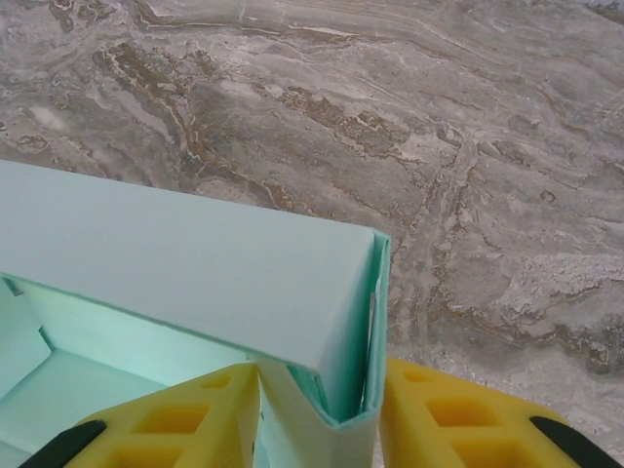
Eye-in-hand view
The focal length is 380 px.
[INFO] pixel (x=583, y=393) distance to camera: 286 mm
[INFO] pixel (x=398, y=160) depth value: 337 mm
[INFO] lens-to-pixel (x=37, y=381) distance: 176 mm
